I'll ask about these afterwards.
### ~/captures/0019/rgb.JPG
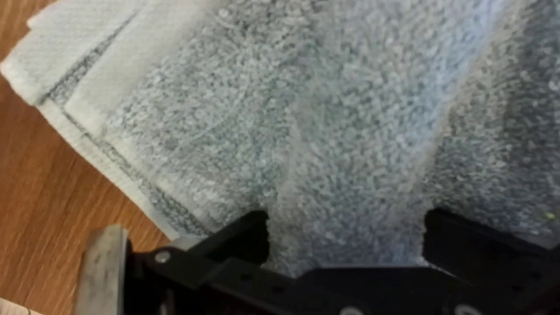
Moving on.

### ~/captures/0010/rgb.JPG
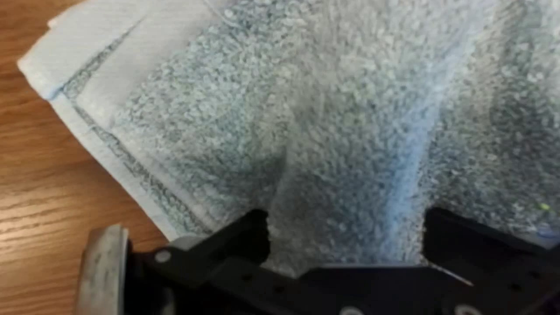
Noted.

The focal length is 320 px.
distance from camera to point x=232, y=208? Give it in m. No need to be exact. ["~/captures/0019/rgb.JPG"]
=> 0.13 m
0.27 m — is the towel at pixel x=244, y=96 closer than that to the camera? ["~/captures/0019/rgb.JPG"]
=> yes
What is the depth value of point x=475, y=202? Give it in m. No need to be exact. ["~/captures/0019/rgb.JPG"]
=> 0.12 m
